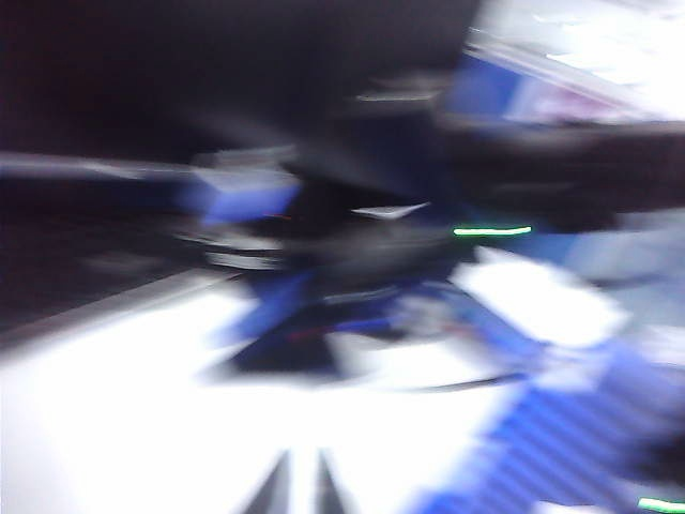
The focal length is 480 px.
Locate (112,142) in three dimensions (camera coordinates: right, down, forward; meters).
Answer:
(-0.255, -0.123, 0.521)

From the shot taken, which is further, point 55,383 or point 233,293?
point 233,293

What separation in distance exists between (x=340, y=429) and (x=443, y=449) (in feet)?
0.383

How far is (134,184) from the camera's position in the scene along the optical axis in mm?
621

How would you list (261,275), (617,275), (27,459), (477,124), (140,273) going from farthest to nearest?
(617,275)
(261,275)
(140,273)
(27,459)
(477,124)

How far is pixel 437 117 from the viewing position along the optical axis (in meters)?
0.264

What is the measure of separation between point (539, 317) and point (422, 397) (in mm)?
229

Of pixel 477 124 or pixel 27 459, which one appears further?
pixel 27 459

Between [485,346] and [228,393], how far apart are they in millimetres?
417

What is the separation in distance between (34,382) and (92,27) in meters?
0.319

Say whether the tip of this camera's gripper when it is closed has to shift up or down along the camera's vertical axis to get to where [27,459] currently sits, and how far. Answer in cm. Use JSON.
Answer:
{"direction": "down", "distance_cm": 10.8}

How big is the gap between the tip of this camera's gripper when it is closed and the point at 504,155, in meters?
0.208

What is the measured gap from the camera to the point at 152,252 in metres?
0.588

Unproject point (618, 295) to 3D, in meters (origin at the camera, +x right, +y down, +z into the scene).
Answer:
(0.498, 0.069, 0.913)

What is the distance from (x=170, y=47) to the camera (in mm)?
507

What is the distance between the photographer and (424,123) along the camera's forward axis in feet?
0.882

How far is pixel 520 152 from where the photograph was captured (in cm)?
25.6

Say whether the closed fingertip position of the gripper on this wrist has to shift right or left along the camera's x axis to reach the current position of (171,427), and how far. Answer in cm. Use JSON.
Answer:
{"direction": "left", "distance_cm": 14.6}

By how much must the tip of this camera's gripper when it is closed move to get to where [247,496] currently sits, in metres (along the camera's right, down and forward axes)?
(-0.073, 0.152, 0.294)

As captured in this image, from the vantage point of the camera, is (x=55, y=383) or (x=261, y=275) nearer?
(x=55, y=383)

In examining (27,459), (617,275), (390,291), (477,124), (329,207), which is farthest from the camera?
(617,275)

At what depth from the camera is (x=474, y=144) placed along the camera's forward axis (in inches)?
10.22

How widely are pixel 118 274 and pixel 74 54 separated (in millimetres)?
222

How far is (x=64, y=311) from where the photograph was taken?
460 mm

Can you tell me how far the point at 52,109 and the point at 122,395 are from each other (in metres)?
0.274

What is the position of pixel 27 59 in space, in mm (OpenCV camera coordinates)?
(-280, -172, 420)

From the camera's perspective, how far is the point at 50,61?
434 millimetres
